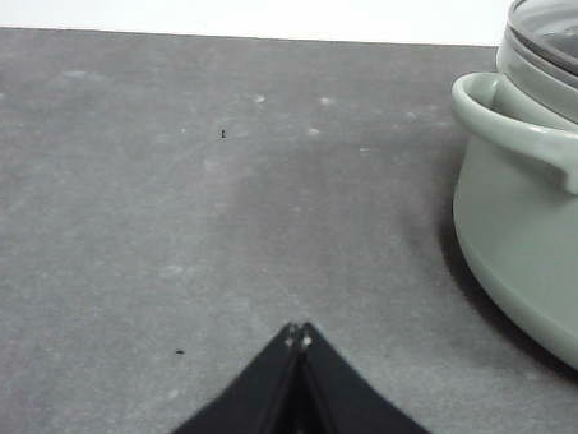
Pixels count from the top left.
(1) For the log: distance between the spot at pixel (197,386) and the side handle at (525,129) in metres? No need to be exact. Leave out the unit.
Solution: 0.18
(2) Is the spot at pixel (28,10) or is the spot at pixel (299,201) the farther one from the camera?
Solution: spot at pixel (28,10)
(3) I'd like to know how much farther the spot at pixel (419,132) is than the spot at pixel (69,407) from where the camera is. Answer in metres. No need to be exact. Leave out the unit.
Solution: 0.25
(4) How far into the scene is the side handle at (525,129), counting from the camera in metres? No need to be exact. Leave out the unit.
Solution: 0.22
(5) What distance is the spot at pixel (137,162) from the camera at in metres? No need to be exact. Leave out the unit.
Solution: 0.44
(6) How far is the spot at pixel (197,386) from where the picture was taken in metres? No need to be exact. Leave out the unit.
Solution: 0.26
